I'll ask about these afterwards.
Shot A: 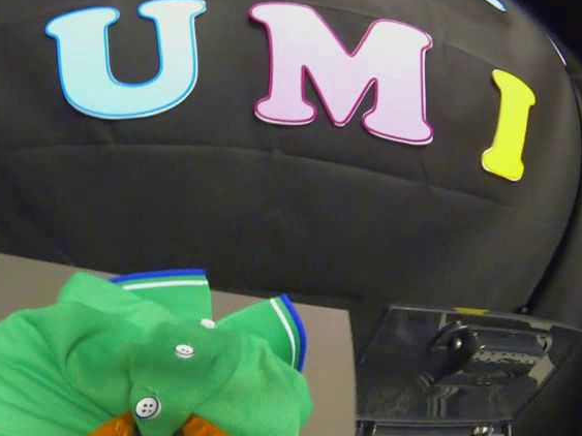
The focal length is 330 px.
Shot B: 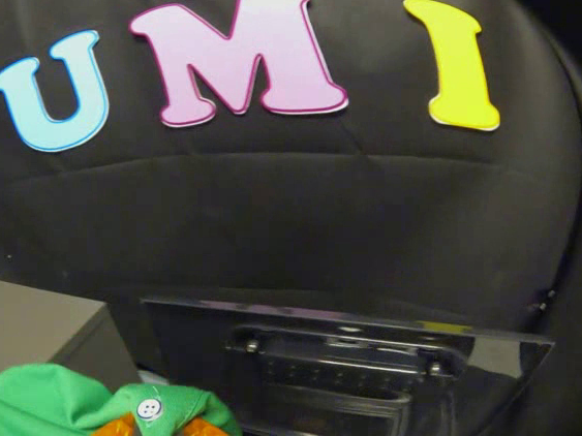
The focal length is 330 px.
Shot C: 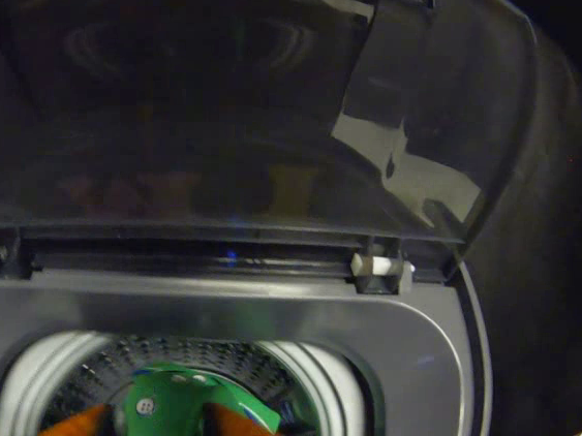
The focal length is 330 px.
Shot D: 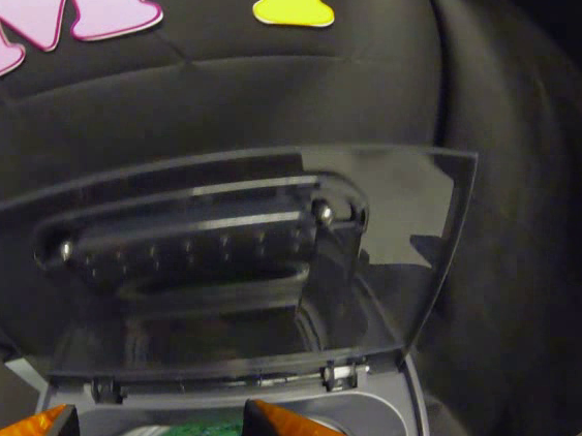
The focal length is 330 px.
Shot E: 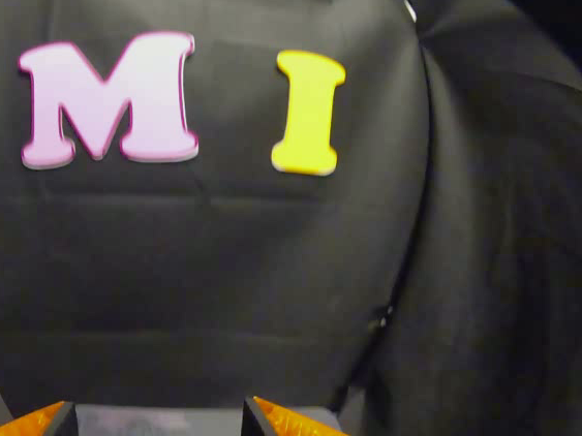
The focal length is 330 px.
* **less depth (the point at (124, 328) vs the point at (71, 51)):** The point at (71, 51).
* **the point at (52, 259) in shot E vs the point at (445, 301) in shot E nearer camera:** The point at (52, 259) in shot E.
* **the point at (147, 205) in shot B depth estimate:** 703 mm.
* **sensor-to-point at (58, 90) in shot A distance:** 520 mm.
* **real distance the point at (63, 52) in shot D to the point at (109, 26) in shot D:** 97 mm.
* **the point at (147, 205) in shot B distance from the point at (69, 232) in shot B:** 263 mm.
